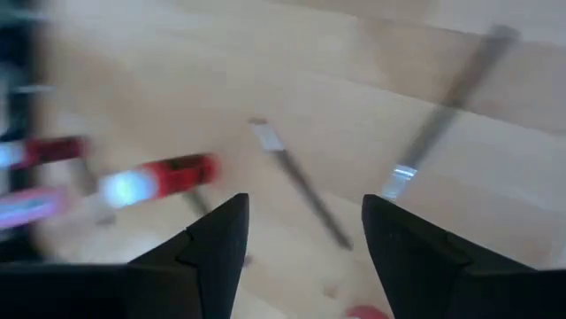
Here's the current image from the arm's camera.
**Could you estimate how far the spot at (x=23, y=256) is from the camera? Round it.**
53 cm

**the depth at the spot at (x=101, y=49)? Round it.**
36 cm

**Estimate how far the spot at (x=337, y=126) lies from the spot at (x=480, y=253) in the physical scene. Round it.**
18 cm

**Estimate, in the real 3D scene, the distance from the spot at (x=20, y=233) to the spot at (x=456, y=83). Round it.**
71 cm

